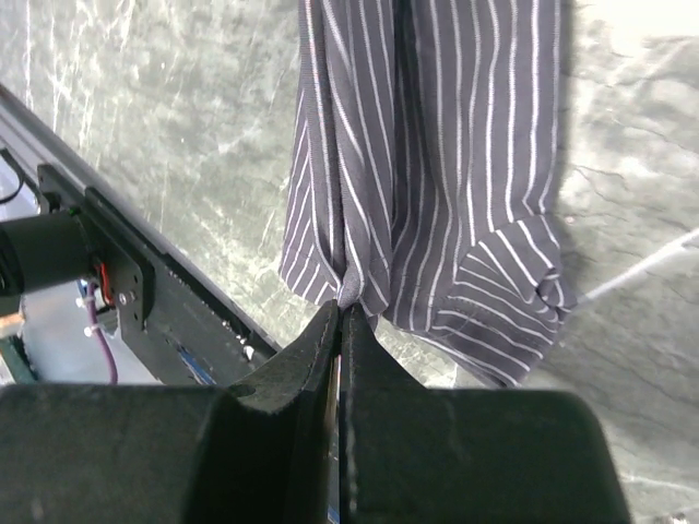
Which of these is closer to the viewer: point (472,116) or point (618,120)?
point (618,120)
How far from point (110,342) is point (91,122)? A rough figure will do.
~22 cm
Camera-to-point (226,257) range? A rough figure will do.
~27 cm
